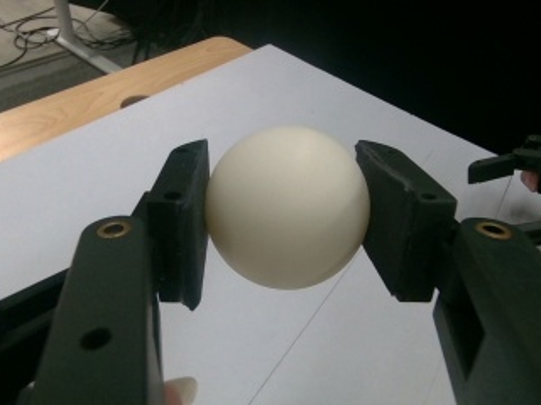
Of the spot at pixel 401,377 and the spot at pixel 474,188, the more distant from the viewpoint is the spot at pixel 474,188.
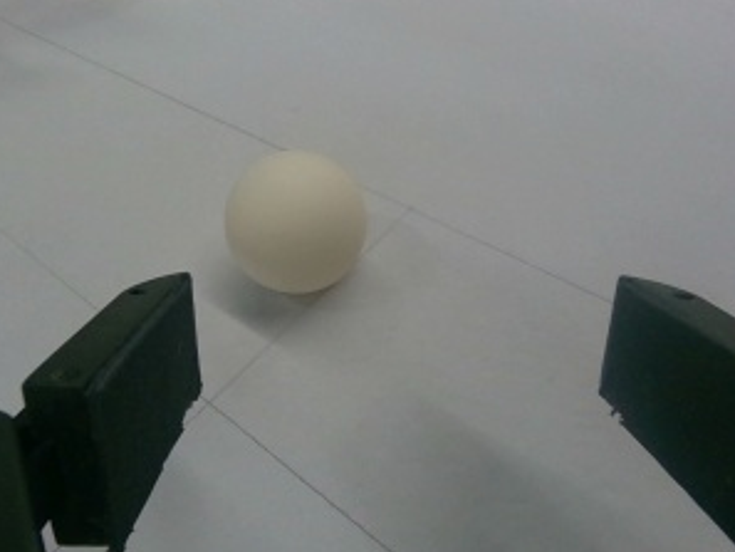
Of the spot at pixel 426,446 and the spot at pixel 283,63, the more distant from the viewpoint is the spot at pixel 283,63.
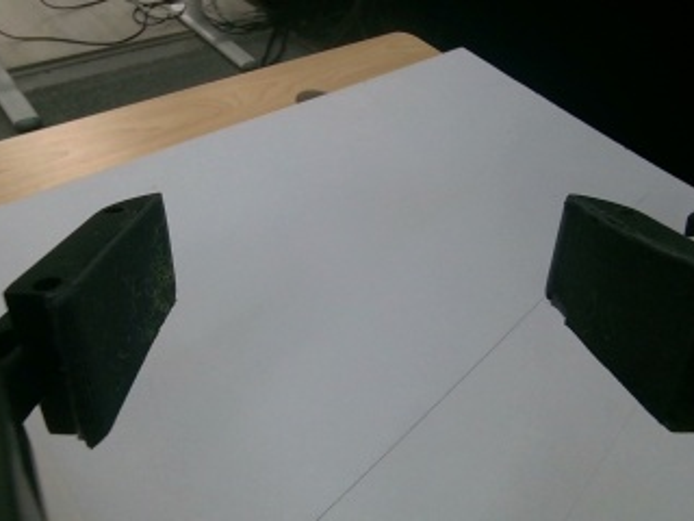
Of the spot at pixel 543,265 and the spot at pixel 400,374, the more distant from the viewpoint is the spot at pixel 543,265.
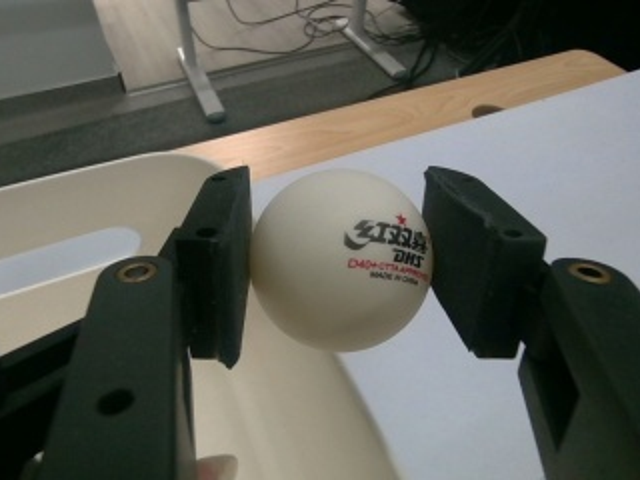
Of the spot at pixel 481,415 and the spot at pixel 83,147, the more distant from the viewpoint is the spot at pixel 83,147.
